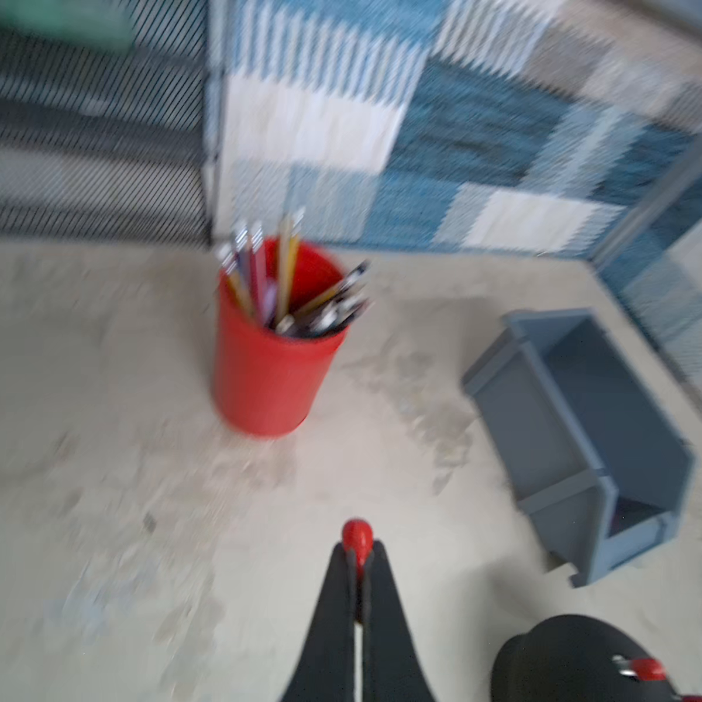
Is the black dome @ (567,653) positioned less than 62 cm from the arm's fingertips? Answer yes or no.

yes

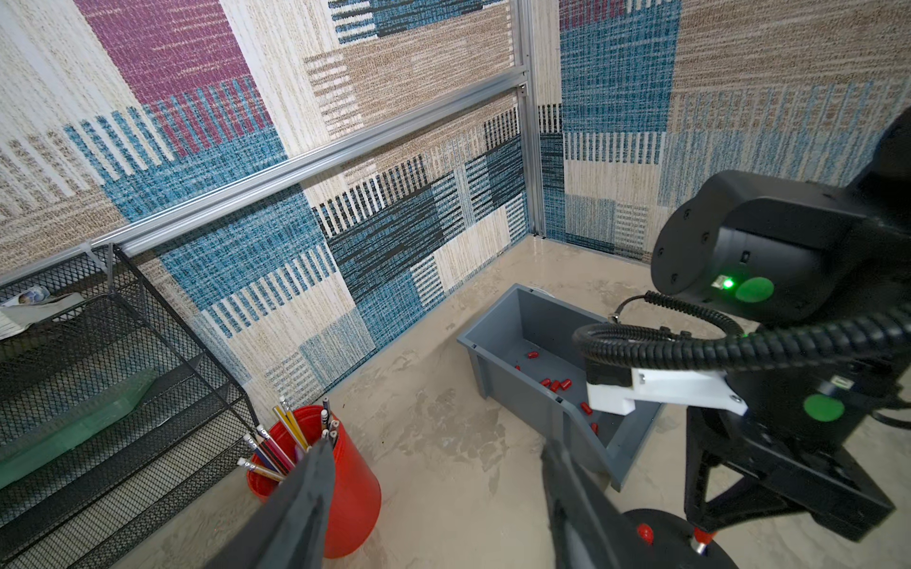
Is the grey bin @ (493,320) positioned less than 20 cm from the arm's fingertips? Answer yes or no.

no

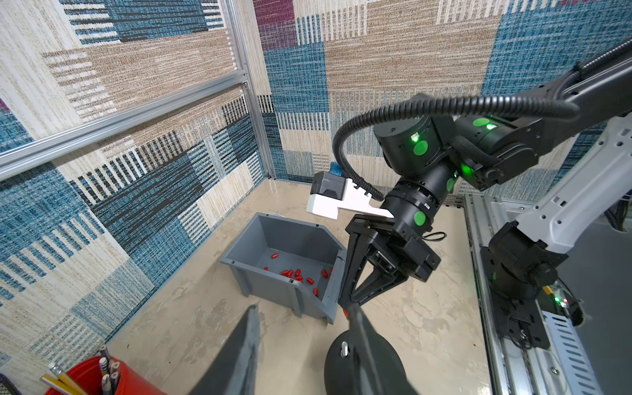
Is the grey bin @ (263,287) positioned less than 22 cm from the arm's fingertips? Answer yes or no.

no

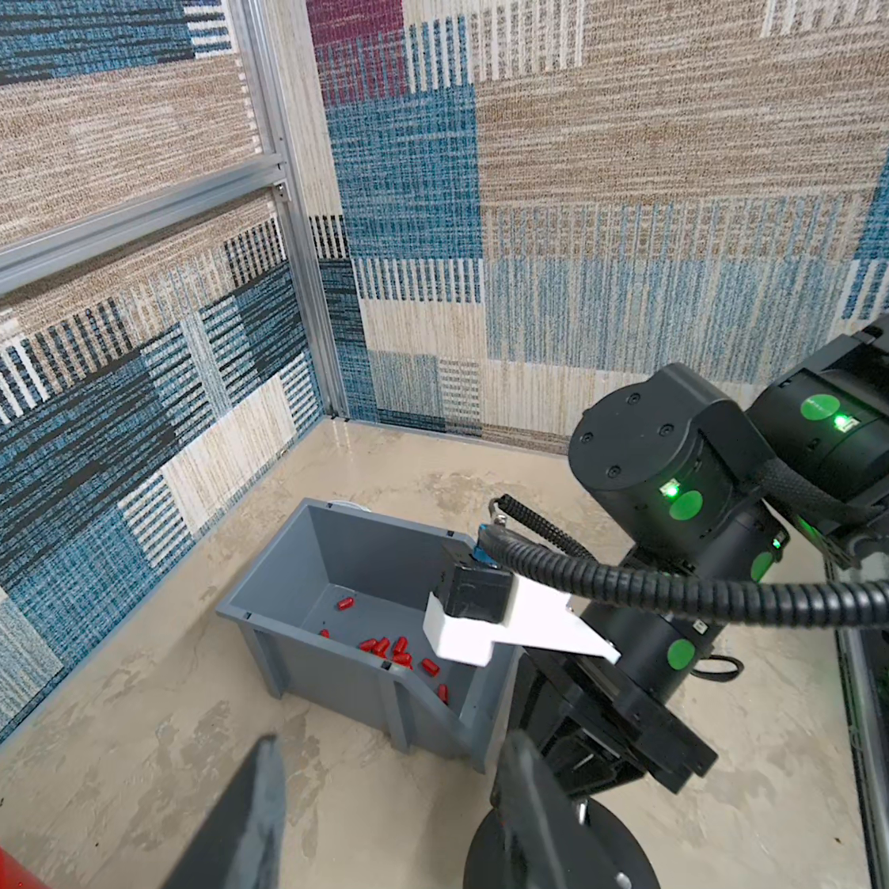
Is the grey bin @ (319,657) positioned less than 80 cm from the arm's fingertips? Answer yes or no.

yes

